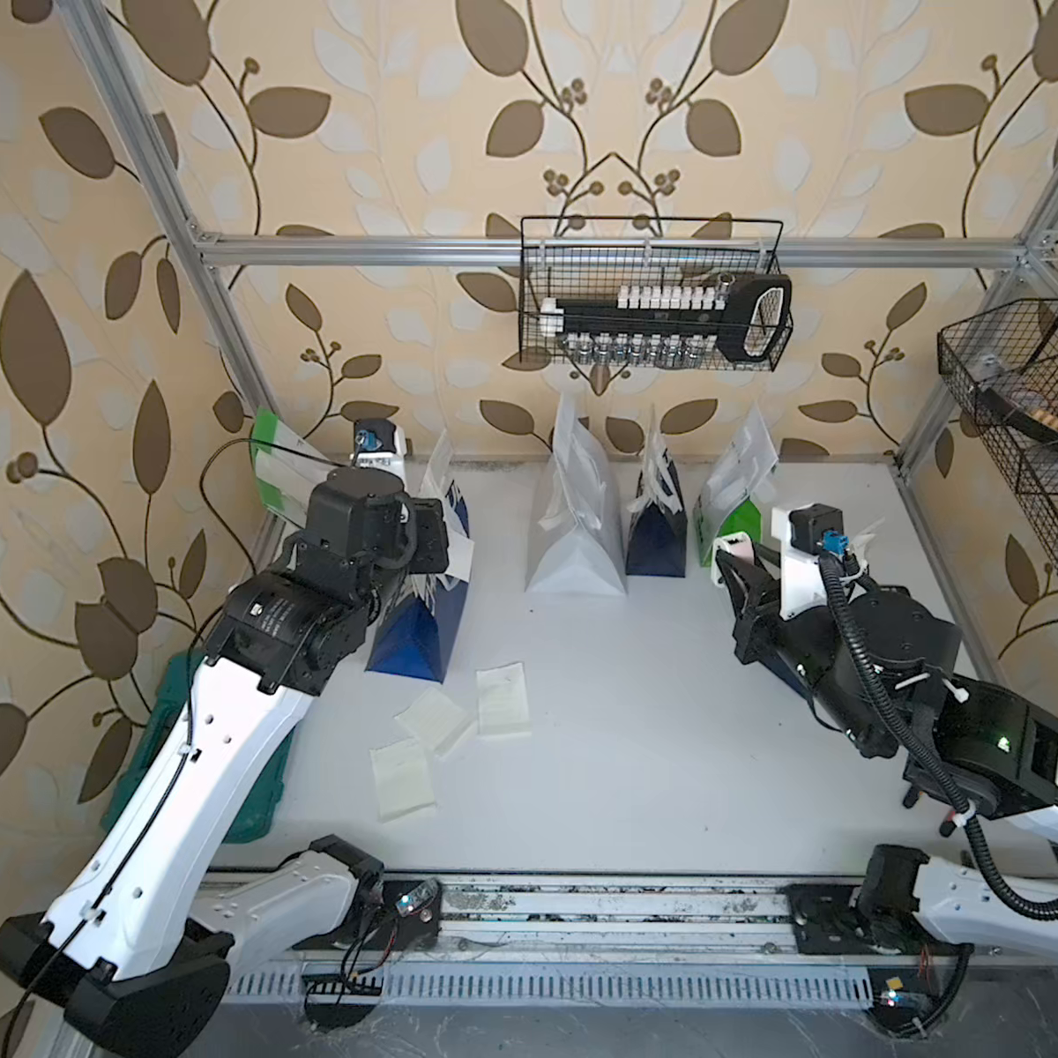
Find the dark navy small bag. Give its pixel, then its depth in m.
(665, 480), 0.979 m
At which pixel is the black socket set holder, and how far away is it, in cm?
(745, 317), 85.1 cm
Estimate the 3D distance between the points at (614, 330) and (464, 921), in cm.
75.1
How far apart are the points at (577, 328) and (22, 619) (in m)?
0.712
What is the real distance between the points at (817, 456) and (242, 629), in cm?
110.8
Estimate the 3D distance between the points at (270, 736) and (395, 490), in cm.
18.7
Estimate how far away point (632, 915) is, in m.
0.762
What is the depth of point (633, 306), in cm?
83.7
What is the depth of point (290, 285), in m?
1.006
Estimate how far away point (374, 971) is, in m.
0.732
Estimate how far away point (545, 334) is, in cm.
85.9
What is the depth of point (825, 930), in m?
0.736
